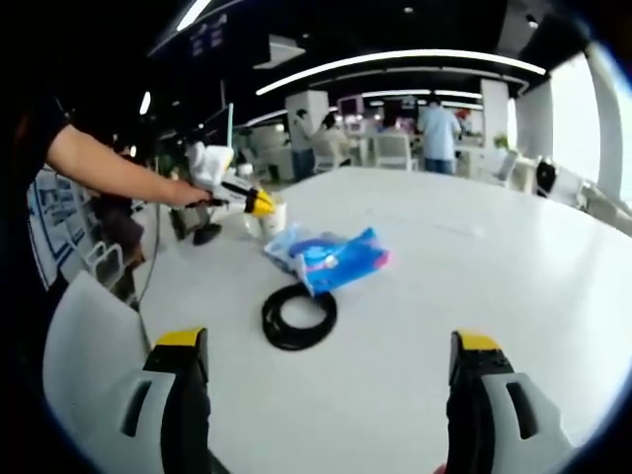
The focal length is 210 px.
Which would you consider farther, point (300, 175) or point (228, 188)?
point (300, 175)

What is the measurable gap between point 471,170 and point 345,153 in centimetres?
195.5

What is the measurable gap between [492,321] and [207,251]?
1.967 feet

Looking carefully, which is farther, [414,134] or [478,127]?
[478,127]

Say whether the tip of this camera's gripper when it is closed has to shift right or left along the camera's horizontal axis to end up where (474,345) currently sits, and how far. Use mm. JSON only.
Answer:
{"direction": "right", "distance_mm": 60}

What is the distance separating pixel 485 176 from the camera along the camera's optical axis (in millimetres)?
2145

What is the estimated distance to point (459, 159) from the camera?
2.535 m

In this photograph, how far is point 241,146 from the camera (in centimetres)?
432.5

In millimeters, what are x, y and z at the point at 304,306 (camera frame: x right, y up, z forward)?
(-30, -95, 289)

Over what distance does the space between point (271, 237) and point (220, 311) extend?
0.684 feet

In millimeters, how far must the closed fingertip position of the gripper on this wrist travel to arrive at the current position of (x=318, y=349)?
125

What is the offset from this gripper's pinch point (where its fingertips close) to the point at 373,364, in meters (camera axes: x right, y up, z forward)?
(0.042, -0.083, 0.070)

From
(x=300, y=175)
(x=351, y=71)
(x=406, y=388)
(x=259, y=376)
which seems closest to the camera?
(x=406, y=388)

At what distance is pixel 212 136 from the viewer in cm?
67.2

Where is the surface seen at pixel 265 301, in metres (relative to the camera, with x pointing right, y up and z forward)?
(-0.086, -0.088, 0.283)

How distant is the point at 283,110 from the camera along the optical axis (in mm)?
4734

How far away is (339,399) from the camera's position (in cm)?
16.6

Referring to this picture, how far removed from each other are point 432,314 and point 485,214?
16.83 inches

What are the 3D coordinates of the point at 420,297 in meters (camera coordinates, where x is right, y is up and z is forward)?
(0.137, -0.083, 0.274)

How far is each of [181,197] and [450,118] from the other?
2790mm

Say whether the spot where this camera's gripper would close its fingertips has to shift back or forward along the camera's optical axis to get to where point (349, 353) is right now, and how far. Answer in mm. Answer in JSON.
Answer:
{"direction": "forward", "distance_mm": 89}

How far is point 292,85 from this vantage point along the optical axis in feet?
14.309

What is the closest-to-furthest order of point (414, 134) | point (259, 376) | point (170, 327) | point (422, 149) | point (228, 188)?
point (259, 376) < point (170, 327) < point (228, 188) < point (422, 149) < point (414, 134)

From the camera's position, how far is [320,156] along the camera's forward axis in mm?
3107

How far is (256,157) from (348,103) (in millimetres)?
2458

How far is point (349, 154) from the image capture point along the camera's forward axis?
3.209 meters

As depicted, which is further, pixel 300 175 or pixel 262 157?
pixel 262 157
